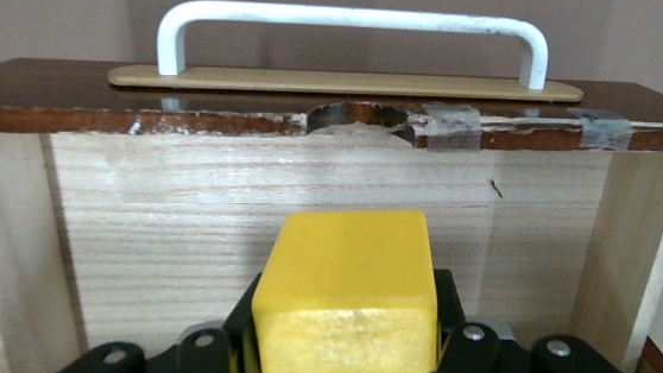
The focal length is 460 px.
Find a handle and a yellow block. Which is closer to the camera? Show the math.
Handle: at (204, 10), depth ≈ 18.0 cm
Yellow block: at (347, 315), depth ≈ 11.9 cm
Comparison: 11.9 < 18.0
Closer: yellow block
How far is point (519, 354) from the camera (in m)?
0.112
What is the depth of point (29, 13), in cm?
30.2
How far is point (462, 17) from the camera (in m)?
0.191
